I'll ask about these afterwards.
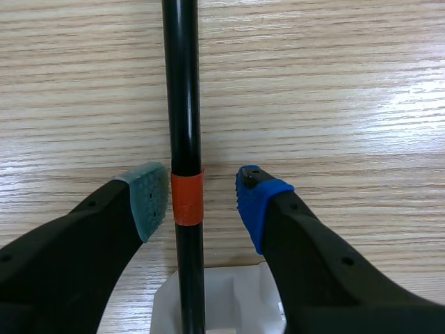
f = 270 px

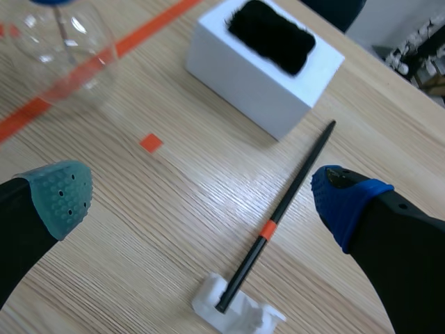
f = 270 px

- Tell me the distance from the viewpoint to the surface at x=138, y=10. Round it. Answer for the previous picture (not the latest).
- 0.11 m from the camera.
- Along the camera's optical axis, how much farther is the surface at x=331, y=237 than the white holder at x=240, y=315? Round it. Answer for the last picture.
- Roughly 0.07 m.
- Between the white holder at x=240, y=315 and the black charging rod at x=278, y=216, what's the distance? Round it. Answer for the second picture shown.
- ~0.10 m
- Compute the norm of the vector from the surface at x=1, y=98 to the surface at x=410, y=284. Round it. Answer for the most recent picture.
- Around 0.37 m.
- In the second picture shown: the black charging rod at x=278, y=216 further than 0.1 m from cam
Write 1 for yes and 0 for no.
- 1
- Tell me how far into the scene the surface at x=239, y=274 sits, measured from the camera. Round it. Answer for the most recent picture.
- Estimated at 0.25 m.
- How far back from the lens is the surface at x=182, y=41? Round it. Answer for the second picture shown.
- I'd estimate 0.38 m.
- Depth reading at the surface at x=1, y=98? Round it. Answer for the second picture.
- Somewhere near 0.28 m.
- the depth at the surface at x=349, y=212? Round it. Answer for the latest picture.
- 0.09 m, roughly.
